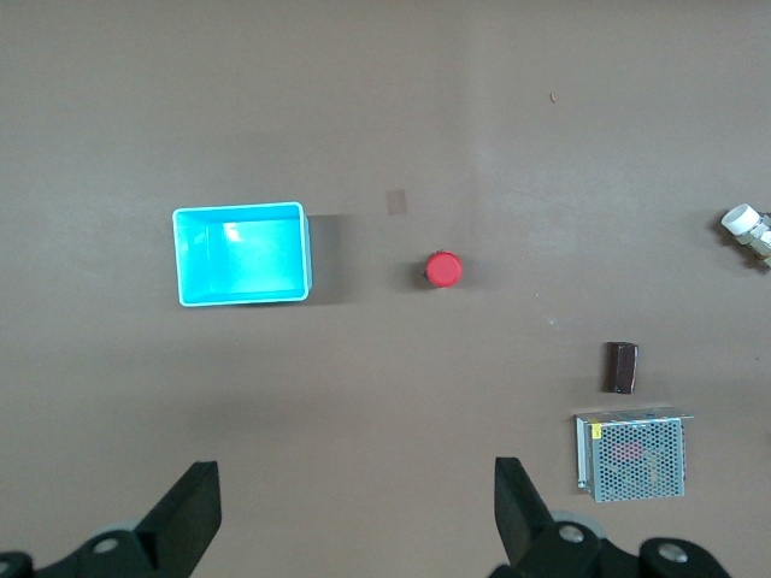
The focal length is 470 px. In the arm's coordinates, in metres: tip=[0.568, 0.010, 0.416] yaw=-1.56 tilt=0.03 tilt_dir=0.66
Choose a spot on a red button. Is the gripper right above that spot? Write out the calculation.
Red button: at (442, 265)
Spot straight below the gripper: (387, 320)
Error right in the image ≈ 0.064 m
Error up in the image ≈ 0.069 m
Image right, in the arm's axes = (cos(yaw), sin(yaw)) = (cos(-1.56), sin(-1.56)) = (0.011, -1.000)
Image up, in the arm's axes = (-sin(yaw), cos(yaw)) = (1.000, 0.011)
Move = error right * image right + error up * image up = 0.064 * (0.011, -1.000) + 0.069 * (1.000, 0.011) = (0.070, -0.063) m
Target = tip + move = (0.568, 0.010) + (0.070, -0.063) = (0.638, -0.053) m
Length of the move = sqrt(0.070^2 + (-0.063)^2) = 0.094 m
Lined up (within 0.02 m)? 0.094 >= 0.02, so no
